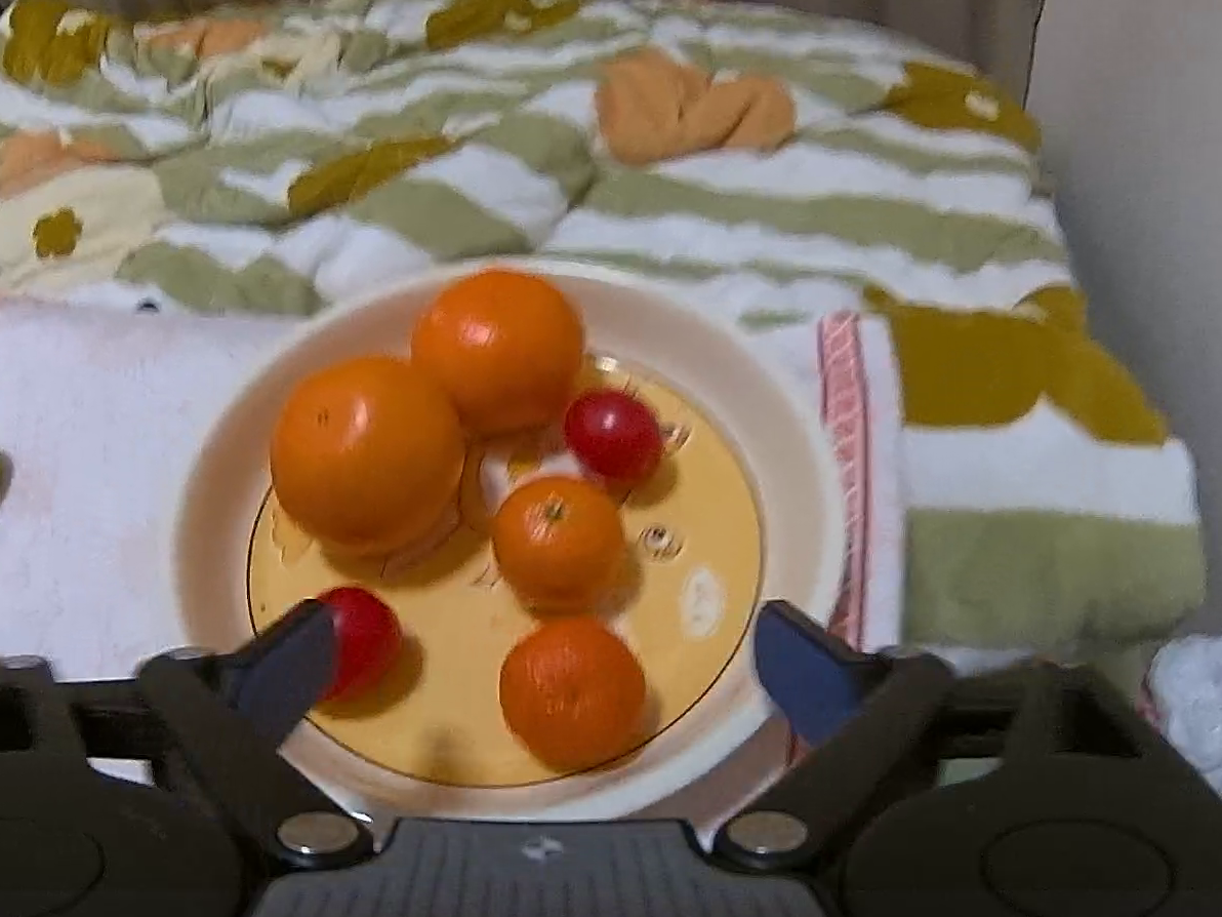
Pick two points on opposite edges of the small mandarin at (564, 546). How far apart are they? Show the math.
Actual span ≈ 3.6 cm
Opposite edges: (497, 568), (624, 527)
Apparent span = √((624 − 497)² + (568 − 527)²) = 133 px
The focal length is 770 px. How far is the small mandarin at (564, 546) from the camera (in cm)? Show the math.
Depth = focal length × actual span / apparent span = 770 × 3.6 / 133 = 20.8 cm
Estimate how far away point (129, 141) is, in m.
0.85
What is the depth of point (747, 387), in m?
0.24
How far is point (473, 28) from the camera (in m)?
0.99
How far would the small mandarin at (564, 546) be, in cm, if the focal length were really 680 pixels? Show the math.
Depth = focal length × actual span / apparent span = 680 × 3.6 / 133 = 18.4 cm
